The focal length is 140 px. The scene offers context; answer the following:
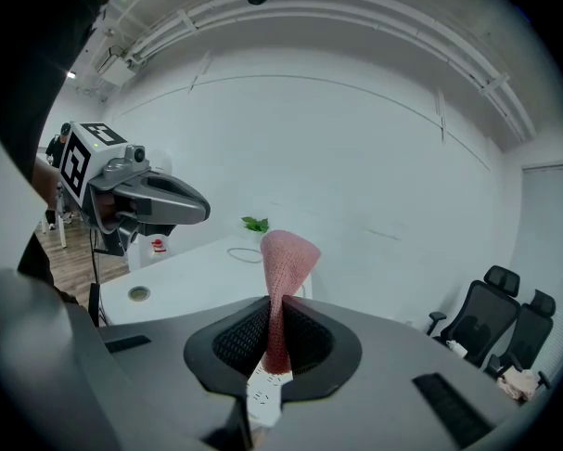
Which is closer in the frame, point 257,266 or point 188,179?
point 257,266

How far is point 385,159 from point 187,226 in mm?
1684

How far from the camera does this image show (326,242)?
954mm

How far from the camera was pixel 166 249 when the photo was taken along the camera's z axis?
3.579ft

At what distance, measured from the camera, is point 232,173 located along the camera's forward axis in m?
1.01

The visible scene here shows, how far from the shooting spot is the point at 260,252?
0.84 meters

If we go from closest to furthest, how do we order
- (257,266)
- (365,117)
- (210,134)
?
(257,266) < (365,117) < (210,134)

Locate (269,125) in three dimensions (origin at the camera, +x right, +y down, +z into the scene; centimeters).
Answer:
(-9.1, -74.6, 91.8)

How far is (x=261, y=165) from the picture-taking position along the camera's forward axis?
3.171ft

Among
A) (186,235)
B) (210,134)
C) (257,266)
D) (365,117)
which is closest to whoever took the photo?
(257,266)

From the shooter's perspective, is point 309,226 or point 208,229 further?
point 208,229

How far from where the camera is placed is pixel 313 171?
0.91 metres

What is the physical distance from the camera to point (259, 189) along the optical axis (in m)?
0.99

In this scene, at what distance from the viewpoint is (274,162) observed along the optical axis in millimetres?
948

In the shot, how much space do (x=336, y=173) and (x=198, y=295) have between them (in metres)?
0.99

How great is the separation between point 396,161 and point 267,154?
3.101 feet

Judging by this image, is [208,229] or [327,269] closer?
[327,269]

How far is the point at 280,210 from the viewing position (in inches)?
38.59

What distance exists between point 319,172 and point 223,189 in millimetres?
733

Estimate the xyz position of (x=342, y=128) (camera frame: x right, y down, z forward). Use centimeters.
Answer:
(43.3, -69.0, 83.2)

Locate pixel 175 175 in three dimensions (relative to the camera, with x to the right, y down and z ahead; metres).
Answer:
(-0.999, -0.470, 1.103)

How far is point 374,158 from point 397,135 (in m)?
0.30

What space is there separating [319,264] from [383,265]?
1.641 ft
